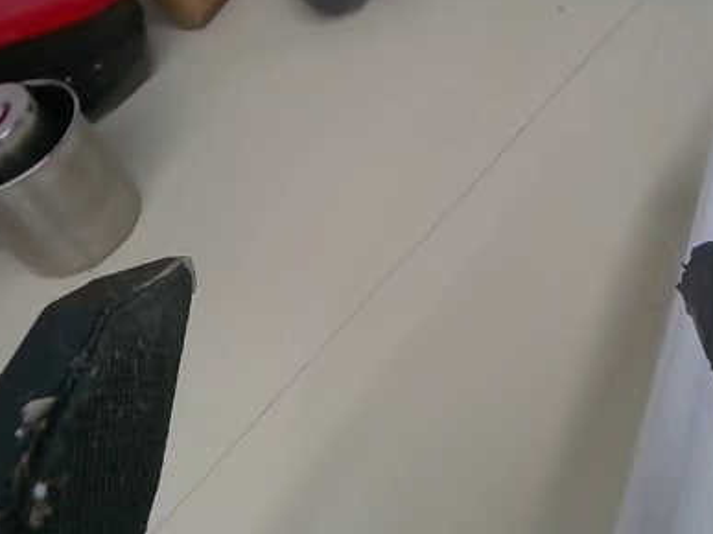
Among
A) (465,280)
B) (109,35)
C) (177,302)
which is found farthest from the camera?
(109,35)

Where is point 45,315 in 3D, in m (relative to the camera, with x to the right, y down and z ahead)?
(-0.033, 0.005, 0.080)

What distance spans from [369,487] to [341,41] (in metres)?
0.283

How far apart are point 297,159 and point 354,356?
131mm

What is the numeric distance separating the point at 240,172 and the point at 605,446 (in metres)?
0.239

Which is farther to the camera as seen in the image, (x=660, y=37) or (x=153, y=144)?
(x=153, y=144)

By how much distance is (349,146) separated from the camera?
38.8 cm

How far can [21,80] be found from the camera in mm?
397

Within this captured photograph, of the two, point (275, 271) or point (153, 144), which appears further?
point (153, 144)

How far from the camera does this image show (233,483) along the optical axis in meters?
0.294

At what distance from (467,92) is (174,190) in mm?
170

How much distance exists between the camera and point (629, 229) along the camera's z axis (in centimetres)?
30.6

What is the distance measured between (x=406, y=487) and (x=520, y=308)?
0.279ft

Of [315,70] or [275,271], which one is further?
[315,70]

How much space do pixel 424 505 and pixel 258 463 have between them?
0.229 feet

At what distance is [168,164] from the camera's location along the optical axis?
425mm

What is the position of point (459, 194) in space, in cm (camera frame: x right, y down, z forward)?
(4.9, -3.5, 34.6)

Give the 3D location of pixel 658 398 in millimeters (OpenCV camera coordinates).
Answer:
(64, 28, 155)

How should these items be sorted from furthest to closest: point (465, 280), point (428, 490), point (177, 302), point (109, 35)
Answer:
point (109, 35), point (465, 280), point (428, 490), point (177, 302)

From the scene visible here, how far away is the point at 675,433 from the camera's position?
0.150m

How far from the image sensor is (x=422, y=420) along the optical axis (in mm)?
285

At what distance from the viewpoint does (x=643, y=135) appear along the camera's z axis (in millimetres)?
334

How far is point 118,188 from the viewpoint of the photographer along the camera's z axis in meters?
0.380
